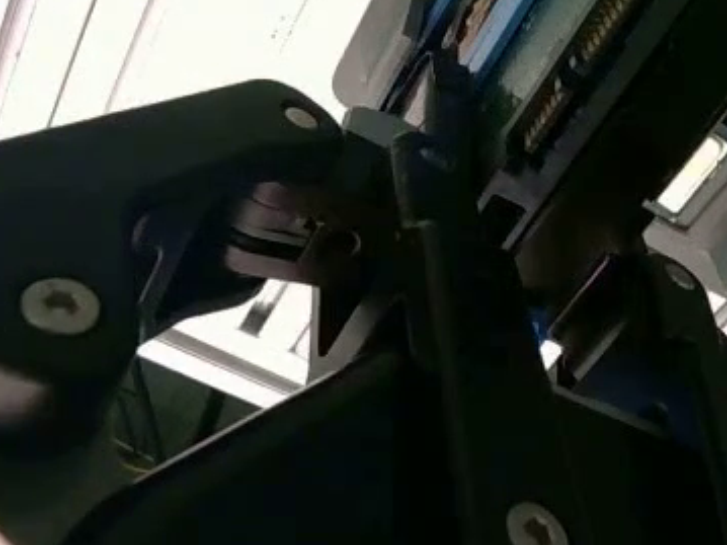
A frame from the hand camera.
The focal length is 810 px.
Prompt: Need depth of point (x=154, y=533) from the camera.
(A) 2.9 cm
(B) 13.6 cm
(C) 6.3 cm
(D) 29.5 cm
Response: C

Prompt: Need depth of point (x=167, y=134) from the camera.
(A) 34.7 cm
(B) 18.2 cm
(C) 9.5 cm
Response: C

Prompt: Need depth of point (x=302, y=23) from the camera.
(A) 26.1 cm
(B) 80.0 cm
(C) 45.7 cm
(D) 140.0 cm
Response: A

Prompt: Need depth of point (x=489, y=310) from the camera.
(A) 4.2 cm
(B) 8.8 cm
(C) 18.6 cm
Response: B

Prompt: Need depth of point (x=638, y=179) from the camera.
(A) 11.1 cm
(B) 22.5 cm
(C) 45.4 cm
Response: A

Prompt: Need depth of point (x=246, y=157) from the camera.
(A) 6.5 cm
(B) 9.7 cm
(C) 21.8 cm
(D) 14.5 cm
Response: B

